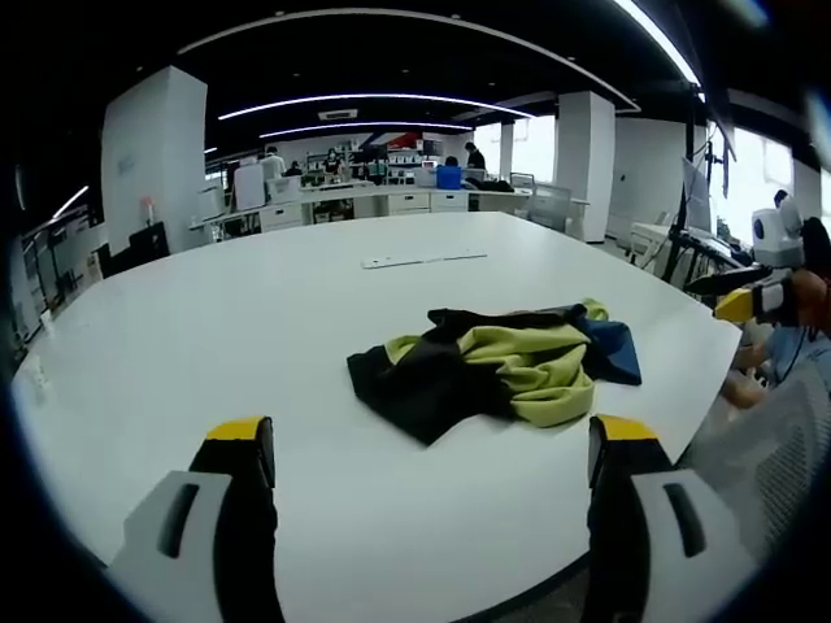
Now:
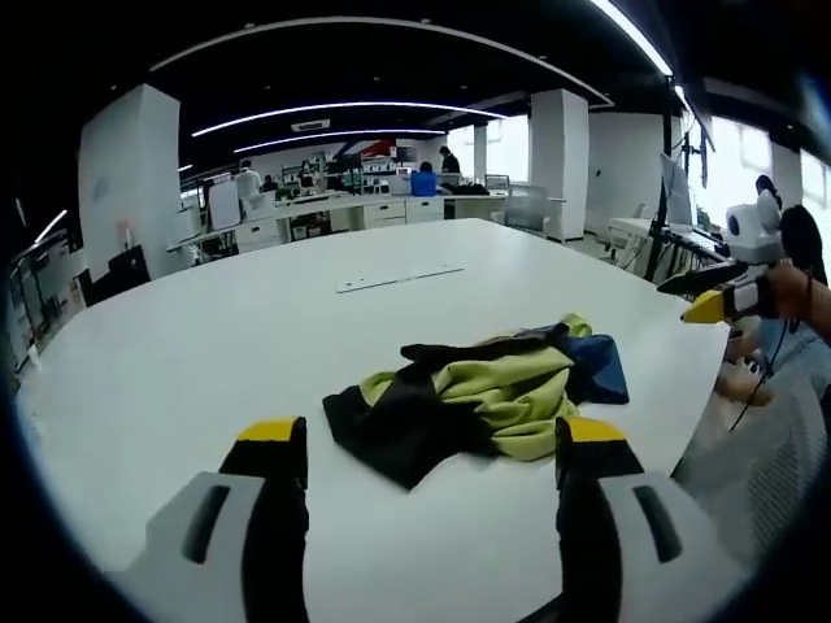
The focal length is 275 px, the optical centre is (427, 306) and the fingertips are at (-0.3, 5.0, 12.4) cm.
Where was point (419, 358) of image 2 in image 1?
[445, 322]
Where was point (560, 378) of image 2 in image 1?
[577, 352]
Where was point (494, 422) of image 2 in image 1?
[513, 385]
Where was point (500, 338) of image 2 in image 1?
[521, 311]
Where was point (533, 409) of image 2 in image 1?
[551, 377]
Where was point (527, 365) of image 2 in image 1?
[547, 336]
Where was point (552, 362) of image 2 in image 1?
[570, 337]
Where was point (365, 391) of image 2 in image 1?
[390, 350]
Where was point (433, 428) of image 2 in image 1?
[455, 385]
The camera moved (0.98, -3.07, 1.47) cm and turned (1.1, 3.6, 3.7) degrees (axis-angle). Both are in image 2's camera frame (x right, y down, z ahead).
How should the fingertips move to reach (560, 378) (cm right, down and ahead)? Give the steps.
Match in image 1: (577, 352)
Lens distortion: too large to triangulate
Depth by eye ≈ 25.6 cm
Right of the camera ≈ 13.8 cm
Down from the camera ≈ 7.5 cm
From the fingertips = (right, down, depth) - fingertips = (13.8, 7.5, 25.6) - (-0.3, 5.0, 12.4) = (14.1, 2.5, 13.2) cm
Is that point where the fingertips would close? no
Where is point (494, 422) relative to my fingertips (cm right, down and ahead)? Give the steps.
Match in image 1: (513, 385)
Lens distortion: too large to triangulate
Depth by eye ≈ 22.4 cm
Right of the camera ≈ 5.9 cm
Down from the camera ≈ 10.3 cm
From the fingertips = (right, down, depth) - fingertips = (5.9, 10.3, 22.4) - (-0.3, 5.0, 12.4) = (6.2, 5.3, 10.0) cm
Is that point where the fingertips would close? no
